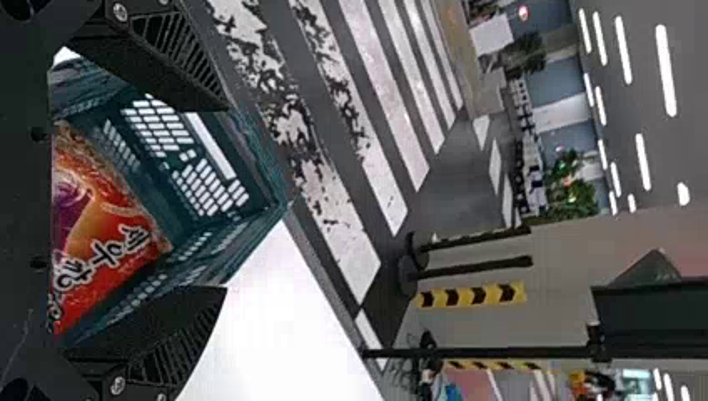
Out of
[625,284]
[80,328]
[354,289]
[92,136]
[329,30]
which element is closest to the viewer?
[80,328]

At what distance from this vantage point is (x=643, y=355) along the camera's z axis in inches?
54.11

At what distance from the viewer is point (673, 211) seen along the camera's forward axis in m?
2.429

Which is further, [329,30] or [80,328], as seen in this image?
[329,30]

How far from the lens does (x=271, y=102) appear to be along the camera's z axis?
1.837m

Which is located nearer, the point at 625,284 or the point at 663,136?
the point at 625,284

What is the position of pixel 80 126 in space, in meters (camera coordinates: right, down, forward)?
(-0.295, -0.078, 0.387)

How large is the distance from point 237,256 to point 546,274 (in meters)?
2.500

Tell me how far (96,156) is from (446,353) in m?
1.770

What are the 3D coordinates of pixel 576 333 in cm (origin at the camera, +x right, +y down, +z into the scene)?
(142.8, 86.4, 230.1)

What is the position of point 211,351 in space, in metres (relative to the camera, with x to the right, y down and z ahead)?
(-0.183, 0.196, 0.461)

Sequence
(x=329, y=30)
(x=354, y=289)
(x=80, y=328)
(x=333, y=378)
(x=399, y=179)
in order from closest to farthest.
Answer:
(x=80, y=328), (x=333, y=378), (x=354, y=289), (x=329, y=30), (x=399, y=179)

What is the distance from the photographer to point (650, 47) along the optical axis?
17.231 ft

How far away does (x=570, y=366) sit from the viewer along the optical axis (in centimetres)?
241.5

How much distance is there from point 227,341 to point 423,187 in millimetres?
3119

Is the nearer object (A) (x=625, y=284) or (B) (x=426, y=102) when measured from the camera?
(A) (x=625, y=284)

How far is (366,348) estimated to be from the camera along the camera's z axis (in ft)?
6.824

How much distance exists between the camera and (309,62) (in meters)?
2.225

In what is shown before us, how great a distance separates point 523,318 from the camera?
2.422 m

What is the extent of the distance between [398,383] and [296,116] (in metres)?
1.765

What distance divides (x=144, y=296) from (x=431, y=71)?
187.78 inches

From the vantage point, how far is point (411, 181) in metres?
3.252

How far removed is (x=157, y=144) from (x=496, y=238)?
2619mm
